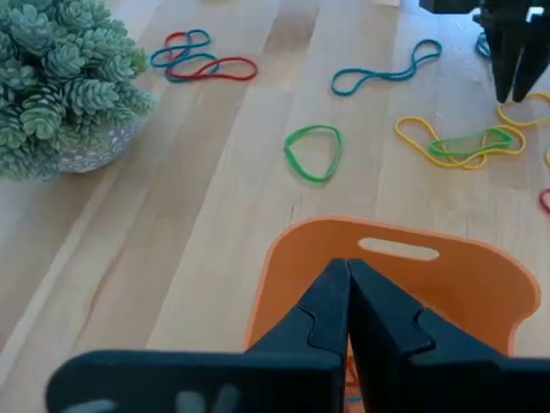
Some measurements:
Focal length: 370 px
How far does point (114, 279) sit from point (354, 288)?
[A] 241 mm [B] 130 mm
-> A
How far does point (111, 303) sit from point (509, 196)?
[A] 213 mm [B] 326 mm [C] 499 mm
-> B
How far does point (375, 260) sit from point (369, 320)?
[A] 628 mm [B] 157 mm [C] 78 mm [D] 314 mm
-> B
Depth reading at point (369, 320)?
[A] 112 mm [B] 75 mm
-> B
How far off is point (375, 260) from whoever took this picture?
[A] 752 mm [B] 1373 mm [C] 412 mm [D] 226 mm
-> D
